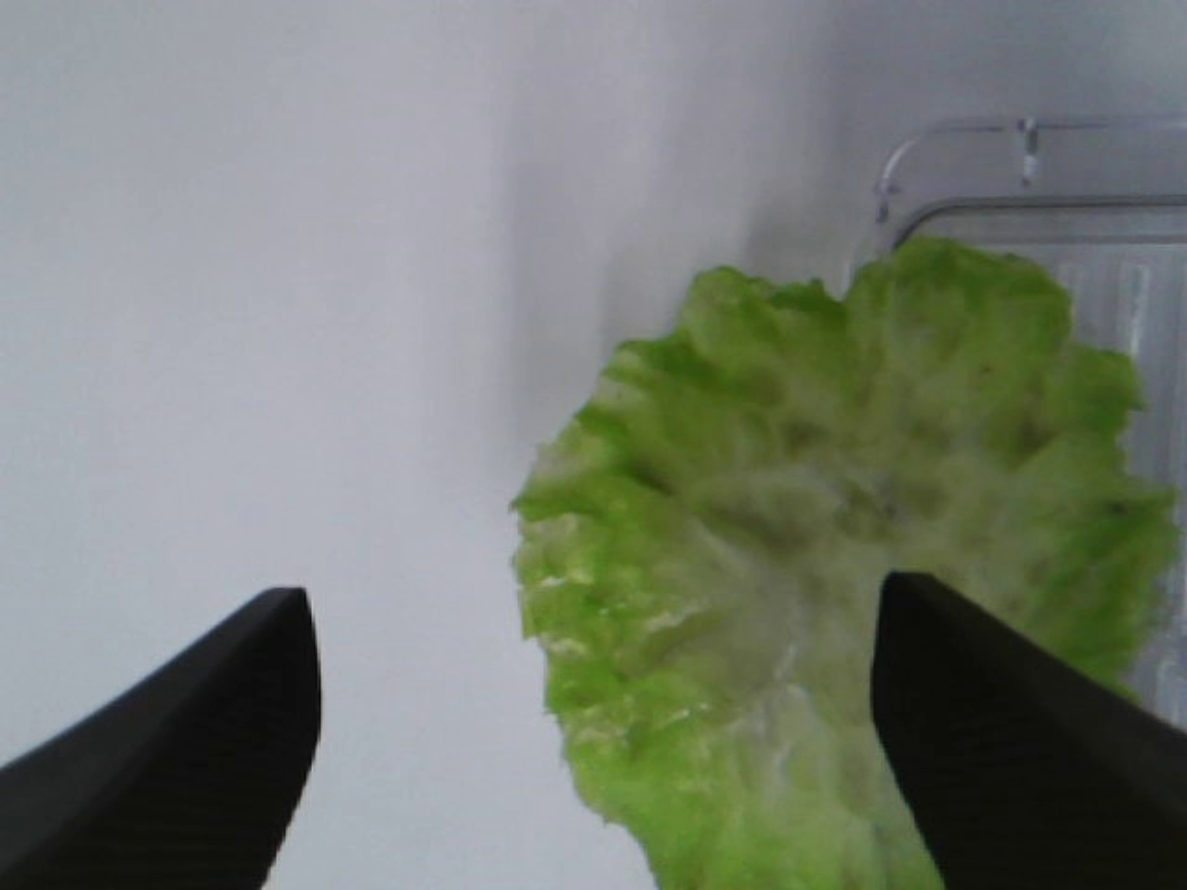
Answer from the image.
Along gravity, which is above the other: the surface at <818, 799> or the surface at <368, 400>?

surface at <818, 799>

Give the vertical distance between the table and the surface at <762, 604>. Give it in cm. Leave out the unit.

6.5

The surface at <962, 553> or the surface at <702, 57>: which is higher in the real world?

surface at <962, 553>

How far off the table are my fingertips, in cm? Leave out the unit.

7.9

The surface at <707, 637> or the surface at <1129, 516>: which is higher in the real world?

surface at <707, 637>

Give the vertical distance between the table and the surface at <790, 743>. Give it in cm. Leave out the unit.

6.3

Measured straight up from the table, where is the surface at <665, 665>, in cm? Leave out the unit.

7.0

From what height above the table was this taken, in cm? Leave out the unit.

19.2

